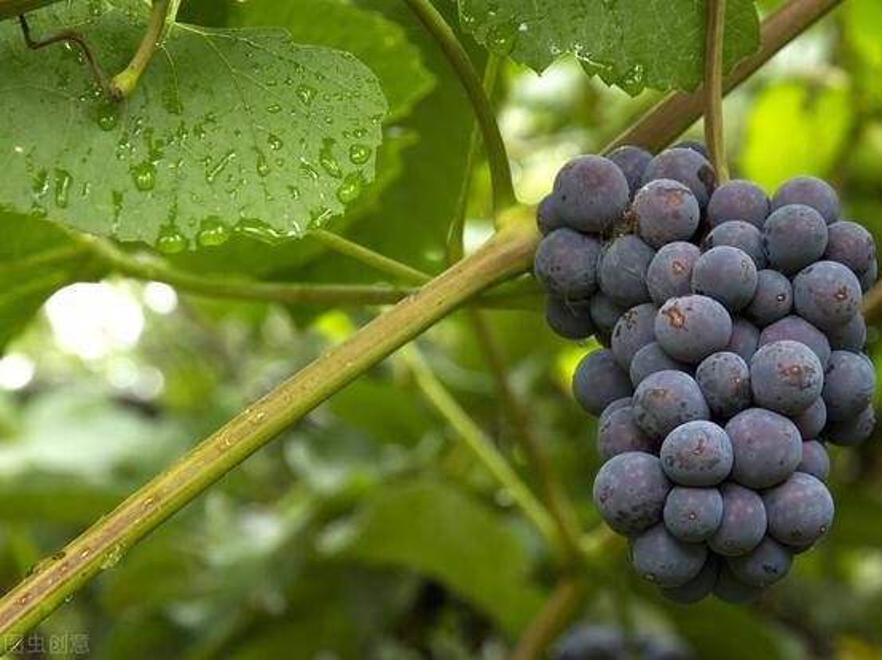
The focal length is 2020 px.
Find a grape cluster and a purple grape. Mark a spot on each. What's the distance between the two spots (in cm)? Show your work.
Grape cluster: pixel (710, 359), depth: about 39.3 cm
Purple grape: pixel (630, 493), depth: about 39.2 cm
Difference across the image: about 3.0 cm
Depth difference = 39.3 - 39.2 = 0.1 cm
Distance = sqrt(difference across the image^2 + depth difference^2) = sqrt(3.0^2 + 0.1^2) = 3.0 cm
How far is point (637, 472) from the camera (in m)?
0.393
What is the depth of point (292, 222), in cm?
41.2
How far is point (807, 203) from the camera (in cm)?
40.6
